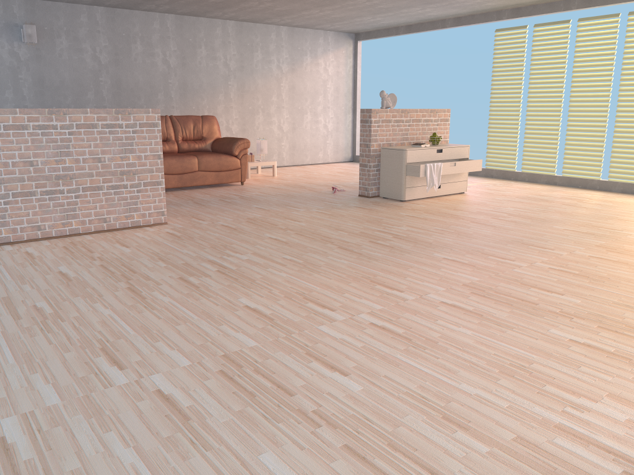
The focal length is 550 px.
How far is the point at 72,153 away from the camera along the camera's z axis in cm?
454

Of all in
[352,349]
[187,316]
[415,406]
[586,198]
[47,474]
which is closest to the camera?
[47,474]

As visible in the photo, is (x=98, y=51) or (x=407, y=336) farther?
(x=98, y=51)

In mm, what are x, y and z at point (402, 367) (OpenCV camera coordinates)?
(360, 547, 2304)

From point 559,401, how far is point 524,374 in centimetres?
22

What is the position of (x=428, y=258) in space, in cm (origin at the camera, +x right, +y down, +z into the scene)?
(81, 15, 397)

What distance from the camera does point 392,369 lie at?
2287 mm

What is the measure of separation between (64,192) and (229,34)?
5.44 m

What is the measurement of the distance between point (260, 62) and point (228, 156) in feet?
9.00

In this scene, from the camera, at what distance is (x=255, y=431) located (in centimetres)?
185

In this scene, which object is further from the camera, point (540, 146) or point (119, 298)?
point (540, 146)

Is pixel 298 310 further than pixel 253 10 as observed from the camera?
No

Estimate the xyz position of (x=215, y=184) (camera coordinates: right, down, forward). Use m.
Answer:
(-1.45, -0.75, 7.83)

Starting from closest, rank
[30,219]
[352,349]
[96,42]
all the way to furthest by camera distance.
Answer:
[352,349], [30,219], [96,42]

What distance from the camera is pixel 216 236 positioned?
4.66m

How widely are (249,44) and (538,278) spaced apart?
726 centimetres

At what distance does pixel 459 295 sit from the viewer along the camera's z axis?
3.20m

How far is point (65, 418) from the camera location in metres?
1.92

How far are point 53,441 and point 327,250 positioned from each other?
2663mm

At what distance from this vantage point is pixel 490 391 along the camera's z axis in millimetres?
2108

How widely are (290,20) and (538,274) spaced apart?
687 cm

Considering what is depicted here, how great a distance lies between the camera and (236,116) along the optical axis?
9426mm

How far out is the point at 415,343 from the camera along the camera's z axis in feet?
8.33
